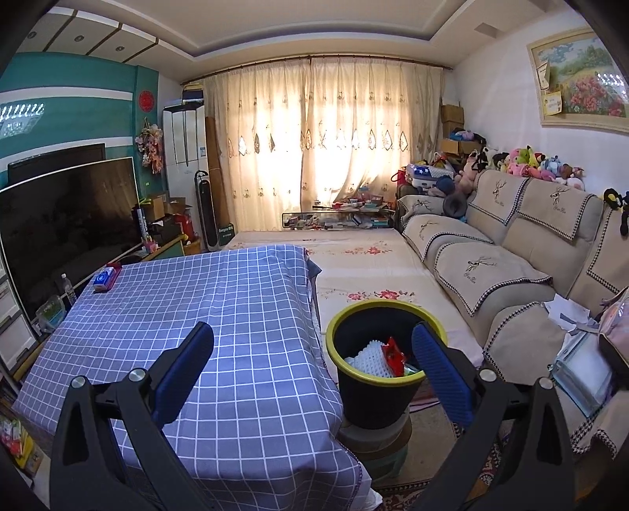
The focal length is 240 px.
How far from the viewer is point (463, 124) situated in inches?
85.66

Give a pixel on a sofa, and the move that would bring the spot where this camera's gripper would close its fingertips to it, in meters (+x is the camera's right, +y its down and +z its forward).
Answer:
[511, 256], offset (1.176, -0.045, 0.950)

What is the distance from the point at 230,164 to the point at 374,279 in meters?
2.327

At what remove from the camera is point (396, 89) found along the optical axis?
2.273 meters

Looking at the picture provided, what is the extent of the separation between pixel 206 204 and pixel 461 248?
2.410 meters

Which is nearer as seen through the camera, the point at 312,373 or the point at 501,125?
the point at 312,373

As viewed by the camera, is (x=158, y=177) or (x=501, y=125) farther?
(x=158, y=177)

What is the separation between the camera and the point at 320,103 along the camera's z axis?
2451mm

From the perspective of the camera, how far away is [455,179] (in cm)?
204.3

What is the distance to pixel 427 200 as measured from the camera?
204.0 cm

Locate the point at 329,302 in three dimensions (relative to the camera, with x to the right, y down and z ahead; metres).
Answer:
(0.096, 0.254, 1.353)

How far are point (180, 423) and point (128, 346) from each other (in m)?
0.208

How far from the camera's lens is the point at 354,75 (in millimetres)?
2252

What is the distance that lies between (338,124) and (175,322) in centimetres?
280.3

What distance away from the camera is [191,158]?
2.335 metres

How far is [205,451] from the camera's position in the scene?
0.180 m

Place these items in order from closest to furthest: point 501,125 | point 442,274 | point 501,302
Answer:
1. point 501,302
2. point 442,274
3. point 501,125

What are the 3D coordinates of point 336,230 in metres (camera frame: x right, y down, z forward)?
(0.254, -0.295, 2.594)
